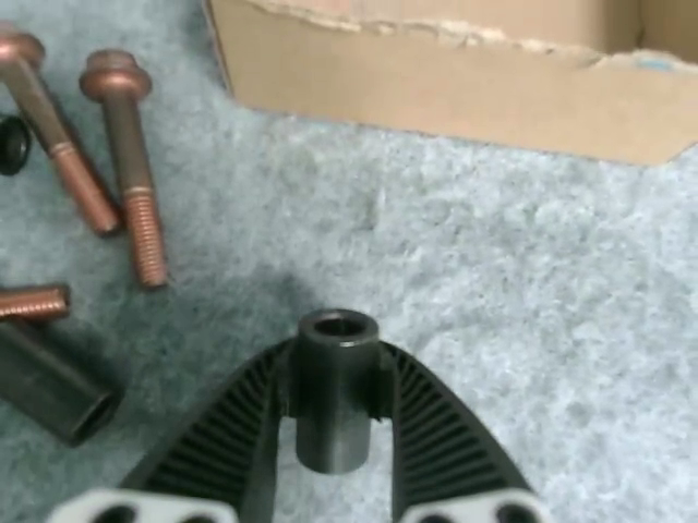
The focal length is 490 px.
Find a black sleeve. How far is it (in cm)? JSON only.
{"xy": [333, 409], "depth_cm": 11.1}
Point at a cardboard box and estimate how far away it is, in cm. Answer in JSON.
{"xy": [436, 93], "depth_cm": 13.9}
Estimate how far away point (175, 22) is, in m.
0.167
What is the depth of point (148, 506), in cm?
7.0
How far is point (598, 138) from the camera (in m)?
0.156
